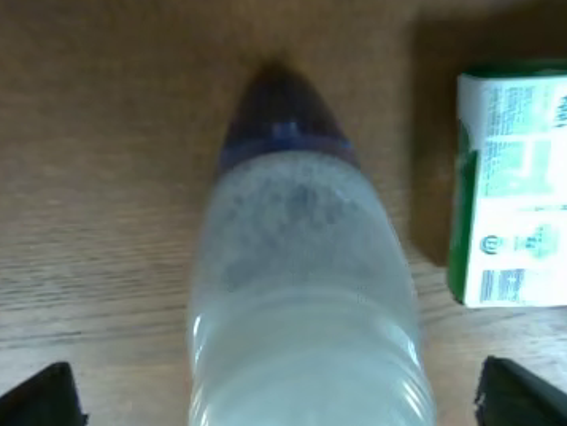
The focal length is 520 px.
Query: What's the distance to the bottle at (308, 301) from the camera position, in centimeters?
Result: The bottle at (308, 301) sits about 9.0 centimeters away.
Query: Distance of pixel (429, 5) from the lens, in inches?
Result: Somewhere near 7.0 inches.
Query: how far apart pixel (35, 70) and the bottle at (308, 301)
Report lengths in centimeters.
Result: Approximately 14.8 centimeters.
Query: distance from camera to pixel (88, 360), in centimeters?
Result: Estimated at 23.2 centimeters.
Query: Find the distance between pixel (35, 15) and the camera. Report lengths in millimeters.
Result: 176 millimeters from the camera.
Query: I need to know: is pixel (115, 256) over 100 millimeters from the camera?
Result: yes
